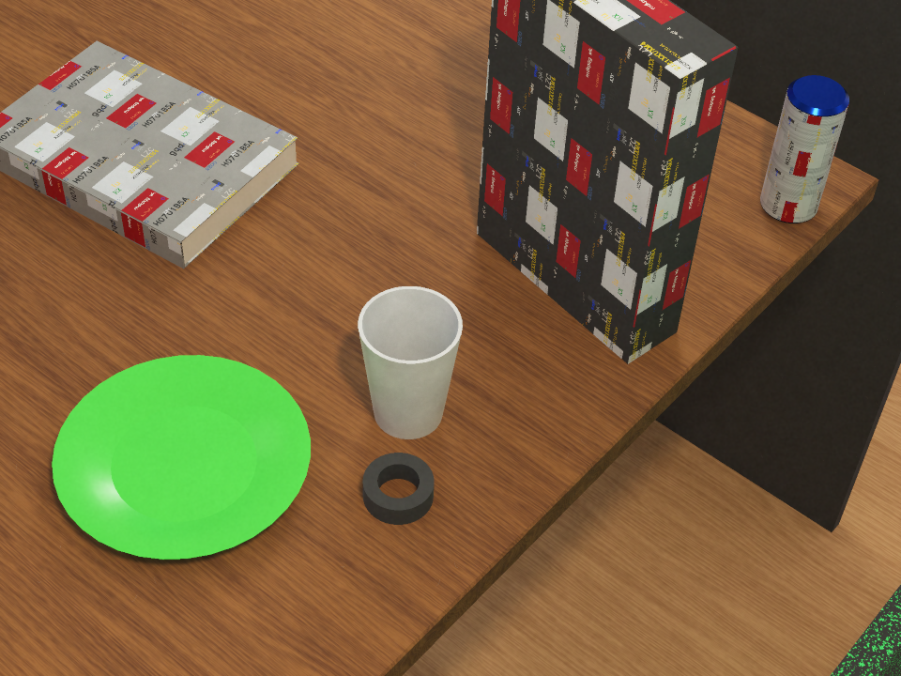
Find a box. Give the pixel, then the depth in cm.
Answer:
(602, 155), 118.1 cm

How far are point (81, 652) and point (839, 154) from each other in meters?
1.096

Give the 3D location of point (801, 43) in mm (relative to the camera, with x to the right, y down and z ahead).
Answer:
(395, -331, 1753)

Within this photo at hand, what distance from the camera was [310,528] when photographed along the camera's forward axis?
117.3 centimetres

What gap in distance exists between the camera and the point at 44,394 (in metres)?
1.250

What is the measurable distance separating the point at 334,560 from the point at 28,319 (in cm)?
35.5

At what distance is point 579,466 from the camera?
1.220 m

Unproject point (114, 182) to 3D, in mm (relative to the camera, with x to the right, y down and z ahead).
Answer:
(-296, -137, 1369)

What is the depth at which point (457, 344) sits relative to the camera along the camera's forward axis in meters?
1.165

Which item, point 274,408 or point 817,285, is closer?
point 274,408

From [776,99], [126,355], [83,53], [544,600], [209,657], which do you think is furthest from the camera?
[544,600]

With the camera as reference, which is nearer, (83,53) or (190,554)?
(190,554)

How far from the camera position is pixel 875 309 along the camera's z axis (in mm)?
1911

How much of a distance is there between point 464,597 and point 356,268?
1.122 feet

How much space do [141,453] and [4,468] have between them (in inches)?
4.13

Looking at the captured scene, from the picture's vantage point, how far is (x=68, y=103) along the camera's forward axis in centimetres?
143.7

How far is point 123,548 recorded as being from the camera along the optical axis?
1134 millimetres

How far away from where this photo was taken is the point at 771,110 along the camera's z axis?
6.031 ft
